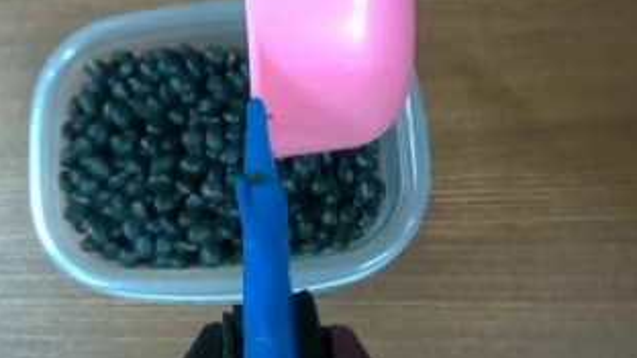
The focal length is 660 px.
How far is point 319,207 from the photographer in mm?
298

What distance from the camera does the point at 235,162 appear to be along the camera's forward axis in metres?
0.28

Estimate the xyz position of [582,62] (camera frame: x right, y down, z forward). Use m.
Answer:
(0.136, -0.061, 0.345)

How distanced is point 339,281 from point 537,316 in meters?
0.12

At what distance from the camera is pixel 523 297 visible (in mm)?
330

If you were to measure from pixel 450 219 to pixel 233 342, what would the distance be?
0.26 m

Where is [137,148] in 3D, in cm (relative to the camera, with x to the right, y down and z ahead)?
(-7.5, -1.3, 27.0)

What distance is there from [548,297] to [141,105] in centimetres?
21.1

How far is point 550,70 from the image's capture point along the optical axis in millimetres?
344

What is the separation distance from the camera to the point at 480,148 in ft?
1.11

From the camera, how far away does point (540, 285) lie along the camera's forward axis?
1.085ft

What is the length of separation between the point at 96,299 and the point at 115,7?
15.4 cm

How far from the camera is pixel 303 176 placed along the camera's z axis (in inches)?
11.81

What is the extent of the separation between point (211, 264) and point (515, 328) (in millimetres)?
153

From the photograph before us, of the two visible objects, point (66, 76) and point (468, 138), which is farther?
point (468, 138)

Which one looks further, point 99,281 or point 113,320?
point 113,320

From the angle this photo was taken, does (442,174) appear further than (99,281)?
Yes

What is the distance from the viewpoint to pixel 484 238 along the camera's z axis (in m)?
0.33

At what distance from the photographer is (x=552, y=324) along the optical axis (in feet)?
1.08

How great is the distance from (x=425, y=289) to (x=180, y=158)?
0.447 ft

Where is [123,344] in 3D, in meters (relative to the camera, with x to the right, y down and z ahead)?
(-0.096, 0.080, 0.327)
